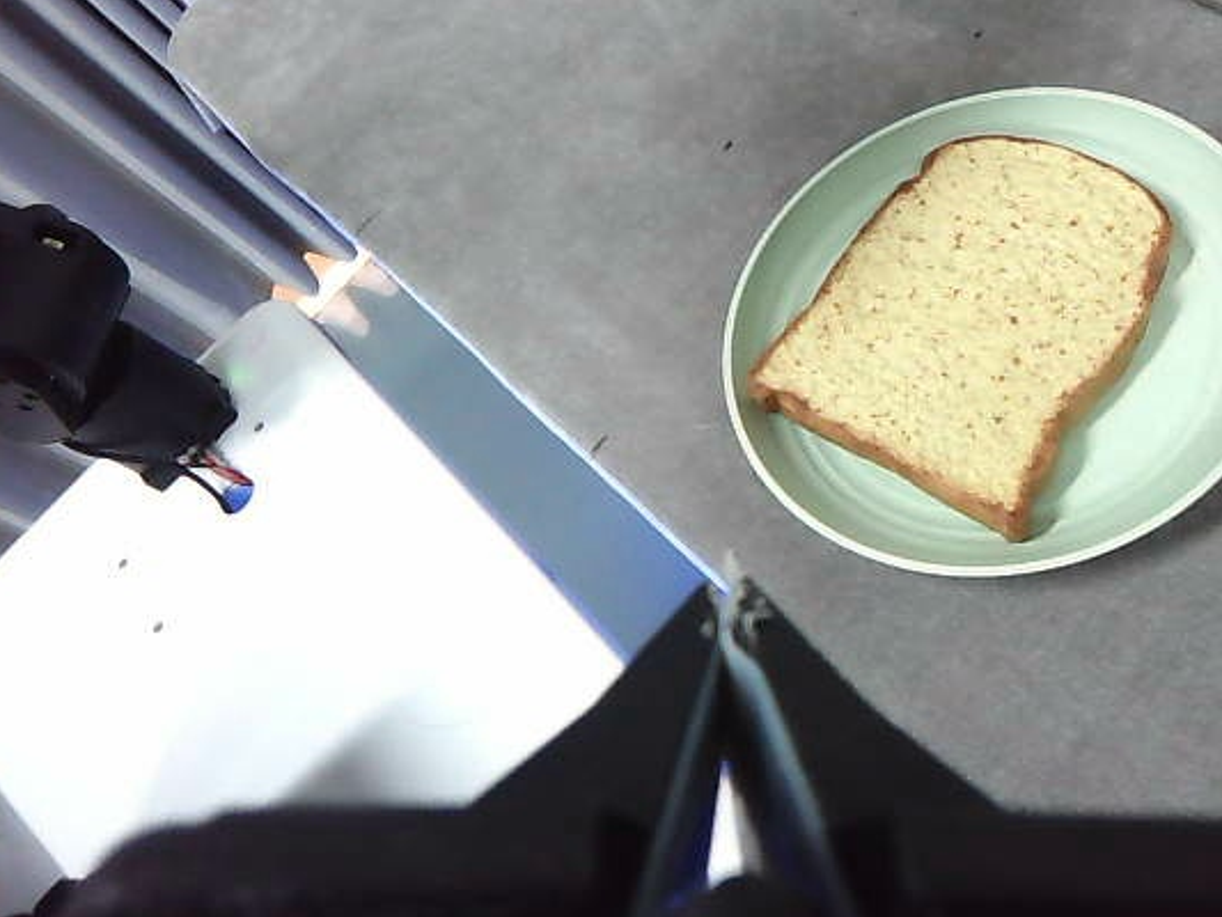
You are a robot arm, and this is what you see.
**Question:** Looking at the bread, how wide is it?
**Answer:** roughly 11.0 cm

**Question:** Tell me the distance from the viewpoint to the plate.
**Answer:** roughly 34.7 cm

